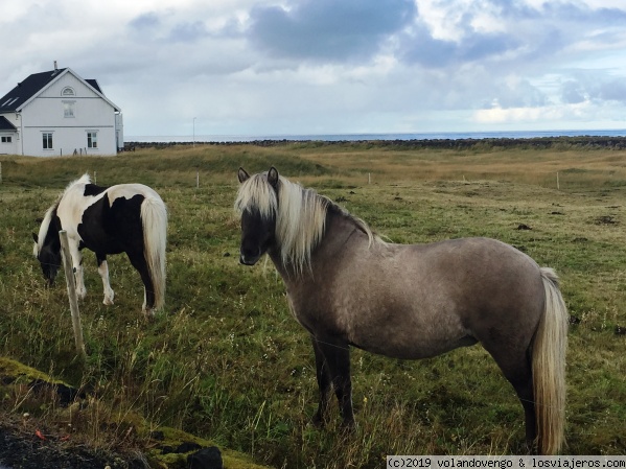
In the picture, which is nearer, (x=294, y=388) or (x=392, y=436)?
(x=392, y=436)

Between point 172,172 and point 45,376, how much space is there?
1172 inches

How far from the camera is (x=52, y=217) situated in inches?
361

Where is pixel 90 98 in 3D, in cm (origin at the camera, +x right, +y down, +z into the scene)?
(-1888, -1152, 4796)

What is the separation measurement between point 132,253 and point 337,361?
443cm

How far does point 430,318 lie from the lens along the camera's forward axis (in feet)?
15.5

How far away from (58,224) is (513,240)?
11176mm

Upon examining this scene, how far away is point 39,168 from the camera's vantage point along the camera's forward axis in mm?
31499

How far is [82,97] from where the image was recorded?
47.7 m

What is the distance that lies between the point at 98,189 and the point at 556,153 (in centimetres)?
6483

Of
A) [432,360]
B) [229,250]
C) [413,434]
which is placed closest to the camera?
[413,434]

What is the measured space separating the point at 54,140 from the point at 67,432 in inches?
1923

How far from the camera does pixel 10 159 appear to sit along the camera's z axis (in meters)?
36.2

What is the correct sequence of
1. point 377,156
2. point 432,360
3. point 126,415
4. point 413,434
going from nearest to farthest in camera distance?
point 126,415, point 413,434, point 432,360, point 377,156

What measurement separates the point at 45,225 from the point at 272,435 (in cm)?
629

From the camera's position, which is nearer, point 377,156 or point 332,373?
point 332,373

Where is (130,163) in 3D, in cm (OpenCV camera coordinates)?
(-1138, -442, 3520)

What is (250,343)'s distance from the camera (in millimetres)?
7270

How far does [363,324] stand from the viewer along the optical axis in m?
4.89

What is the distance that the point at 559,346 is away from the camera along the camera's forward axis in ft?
15.4

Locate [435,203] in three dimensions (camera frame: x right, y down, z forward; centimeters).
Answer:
(491, -126, 2270)

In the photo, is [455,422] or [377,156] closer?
[455,422]

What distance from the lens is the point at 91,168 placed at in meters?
32.9
